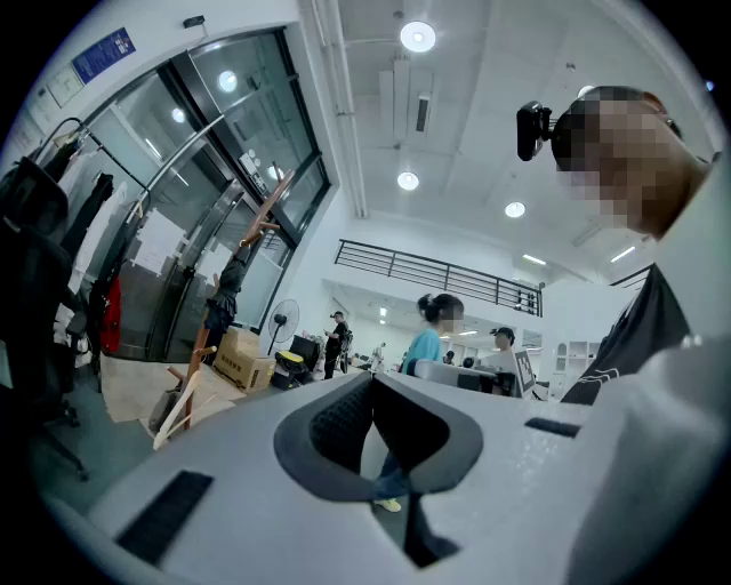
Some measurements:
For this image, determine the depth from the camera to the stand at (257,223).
~55 cm
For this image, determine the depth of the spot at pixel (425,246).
~451 cm
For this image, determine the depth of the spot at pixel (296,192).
~302 cm
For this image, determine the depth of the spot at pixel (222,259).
~185 cm
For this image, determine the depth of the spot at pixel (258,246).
~236 cm
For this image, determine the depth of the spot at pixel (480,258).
~428 cm
